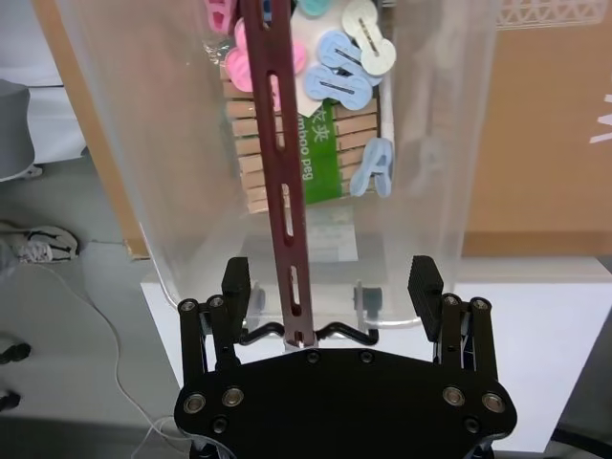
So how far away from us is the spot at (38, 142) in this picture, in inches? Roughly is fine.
25 in.
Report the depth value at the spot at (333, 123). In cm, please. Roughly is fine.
31 cm.
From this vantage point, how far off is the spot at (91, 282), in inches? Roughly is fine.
46 in.
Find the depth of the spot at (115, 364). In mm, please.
1389 mm.
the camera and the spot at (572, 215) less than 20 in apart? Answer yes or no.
Yes.
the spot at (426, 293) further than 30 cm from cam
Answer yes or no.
No.
